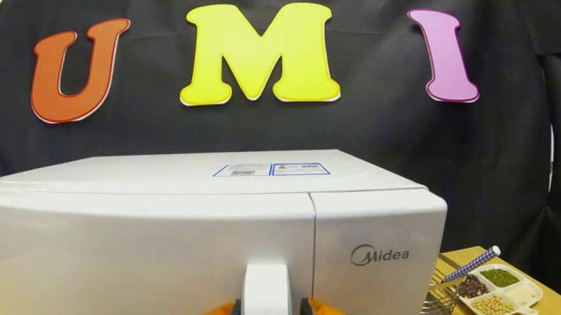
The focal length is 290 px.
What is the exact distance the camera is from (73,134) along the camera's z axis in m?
0.540

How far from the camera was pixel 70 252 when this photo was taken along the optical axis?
124 millimetres

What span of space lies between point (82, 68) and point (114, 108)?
164 mm

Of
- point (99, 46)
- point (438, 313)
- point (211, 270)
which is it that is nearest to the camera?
point (211, 270)

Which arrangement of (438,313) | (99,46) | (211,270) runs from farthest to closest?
1. (99,46)
2. (438,313)
3. (211,270)

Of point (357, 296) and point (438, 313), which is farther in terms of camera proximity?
point (438, 313)

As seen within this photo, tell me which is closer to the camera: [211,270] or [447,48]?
[211,270]

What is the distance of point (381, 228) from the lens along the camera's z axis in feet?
0.410

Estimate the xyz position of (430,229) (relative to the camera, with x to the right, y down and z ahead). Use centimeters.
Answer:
(7.7, 4.1, 12.6)

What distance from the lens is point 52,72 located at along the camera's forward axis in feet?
1.697

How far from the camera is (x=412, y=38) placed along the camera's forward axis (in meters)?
0.602

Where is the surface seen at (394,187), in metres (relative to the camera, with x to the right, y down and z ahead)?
(0.063, 0.018, 0.147)

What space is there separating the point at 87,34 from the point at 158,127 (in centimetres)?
37.3

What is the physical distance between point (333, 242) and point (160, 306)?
0.346 ft

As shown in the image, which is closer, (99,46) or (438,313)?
(438,313)

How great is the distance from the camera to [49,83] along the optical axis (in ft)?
1.697

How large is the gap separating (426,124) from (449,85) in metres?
0.136

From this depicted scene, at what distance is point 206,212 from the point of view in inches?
4.92

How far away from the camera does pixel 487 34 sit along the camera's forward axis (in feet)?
1.804

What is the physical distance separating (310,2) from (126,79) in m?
0.487

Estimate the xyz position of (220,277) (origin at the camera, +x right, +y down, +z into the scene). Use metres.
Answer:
(-0.030, 0.068, 0.127)

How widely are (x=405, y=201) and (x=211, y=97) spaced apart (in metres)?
0.536

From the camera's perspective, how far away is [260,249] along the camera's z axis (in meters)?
0.125
